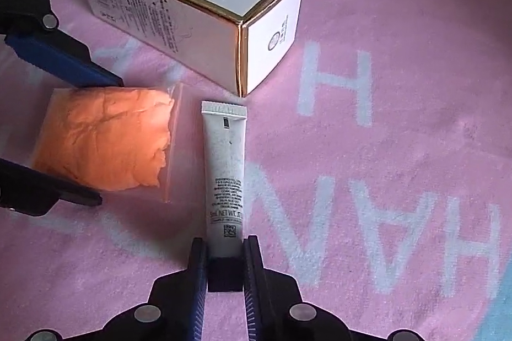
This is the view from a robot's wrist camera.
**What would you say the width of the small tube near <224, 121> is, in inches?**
Close to 0.6 inches.

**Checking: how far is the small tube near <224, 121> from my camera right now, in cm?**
Depth: 14.3 centimetres.

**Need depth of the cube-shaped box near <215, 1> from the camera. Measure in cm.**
Looks like 11.2 centimetres.

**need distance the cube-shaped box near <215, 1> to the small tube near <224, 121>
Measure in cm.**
approx 5.1 centimetres

